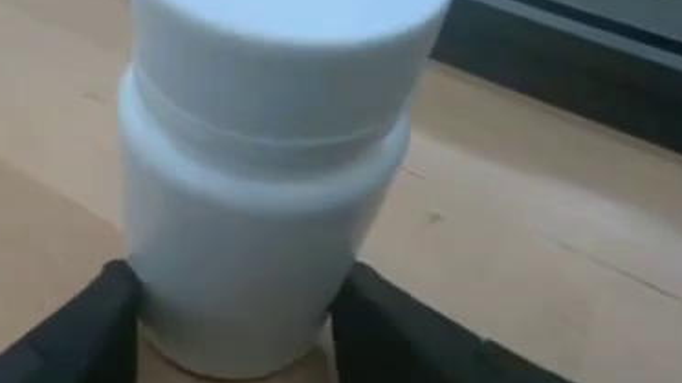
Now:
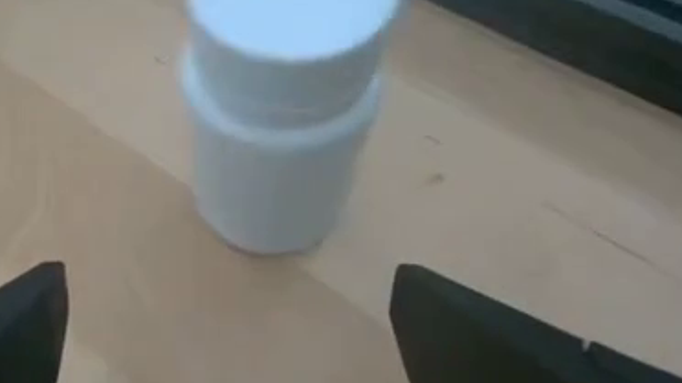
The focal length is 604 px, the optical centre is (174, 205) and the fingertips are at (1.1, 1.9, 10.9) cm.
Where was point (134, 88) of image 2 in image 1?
[61, 127]
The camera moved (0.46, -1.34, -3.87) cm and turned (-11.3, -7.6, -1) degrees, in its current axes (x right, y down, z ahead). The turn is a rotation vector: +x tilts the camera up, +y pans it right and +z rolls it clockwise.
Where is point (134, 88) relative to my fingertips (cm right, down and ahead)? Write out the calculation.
Same point in image 1: (61, 127)
Lens distortion: small
With the camera's turn undone = (61, 127) rotated by (11.3, 7.6, 1) degrees = (142, 2)
Shift in y = 2 - 88 = -86 px
Pixels from centre = 2 - 205 = -203 px
Depth = (focal length * move down - pixels from centre * move ahead) / shift = (604 * (-1.34) - (-203) * (-3.87)) / (-86) = (-809.36 - 785.61) / (-86) = -1594.97 / (-86) = 18.5 cm
Right of the camera = (x - centre x) * depth / focal length = (134 - 174) * 18.5 / 604 = -1.2 cm
Down from the camera = (y - centre y) * depth / focal length = (88 - 205) * 18.5 / 604 = -3.6 cm
From the fingertips = (right, down, depth) - fingertips = (-1.2, -3.6, 18.5) - (1.1, 1.9, 10.9) = (-2.3, -5.5, 7.6) cm
Between the fingers? no
